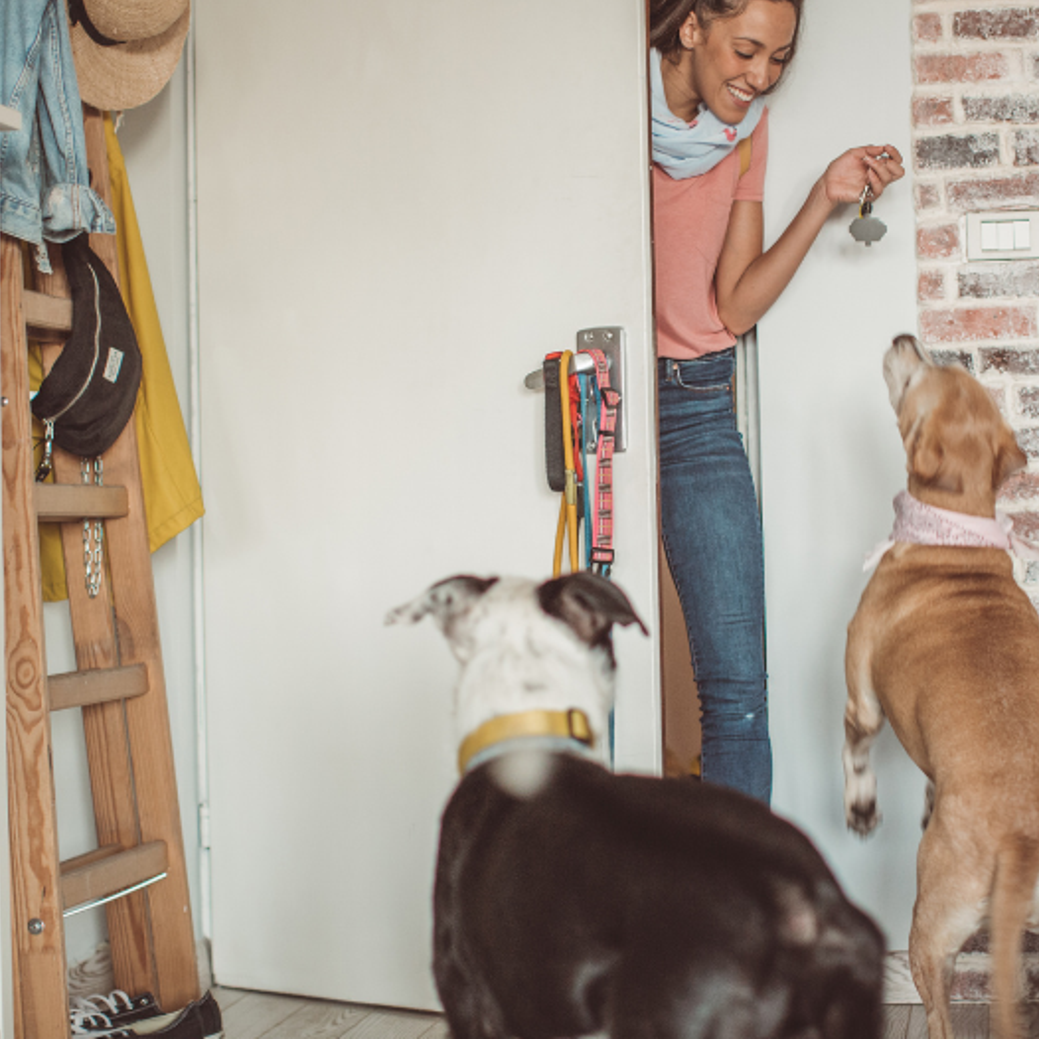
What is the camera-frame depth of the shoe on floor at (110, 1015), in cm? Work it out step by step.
Edges: (69, 1023), (158, 1005)
Physical size parallel to the image plane ≈ 16.7 cm
Size in the image = √((158 - 69)² + (1023 - 1005)²) = 91 px
Focal length ≈ 1060 px
Depth = focal length × physical size / size in the image = 1060 × 16.7 / 91 = 194.5 cm
